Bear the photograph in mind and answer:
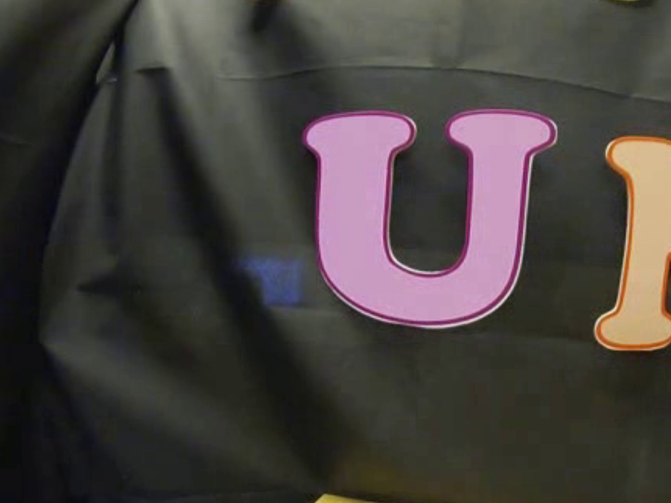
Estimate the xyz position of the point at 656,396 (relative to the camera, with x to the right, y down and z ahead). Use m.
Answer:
(0.400, 0.191, 0.504)

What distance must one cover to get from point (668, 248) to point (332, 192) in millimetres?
428

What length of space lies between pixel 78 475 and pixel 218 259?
0.473 metres

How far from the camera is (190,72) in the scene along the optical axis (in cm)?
72.5

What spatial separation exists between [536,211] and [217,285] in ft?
1.439

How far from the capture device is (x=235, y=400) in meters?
0.678

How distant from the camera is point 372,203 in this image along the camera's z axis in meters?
0.633

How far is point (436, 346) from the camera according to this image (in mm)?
600

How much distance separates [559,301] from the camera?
21.82 inches

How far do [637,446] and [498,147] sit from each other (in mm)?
473

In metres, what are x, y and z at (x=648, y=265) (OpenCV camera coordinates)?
(0.368, 0.002, 0.512)

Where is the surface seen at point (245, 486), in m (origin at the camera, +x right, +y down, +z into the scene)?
(-0.148, 0.379, 0.651)

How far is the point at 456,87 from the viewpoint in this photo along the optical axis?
1.959 feet

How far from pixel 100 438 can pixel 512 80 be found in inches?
32.59

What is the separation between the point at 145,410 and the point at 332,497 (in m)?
0.321

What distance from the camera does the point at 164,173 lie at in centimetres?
72.7

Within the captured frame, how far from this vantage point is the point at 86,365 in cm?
70.3

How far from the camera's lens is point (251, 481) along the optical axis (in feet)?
2.135
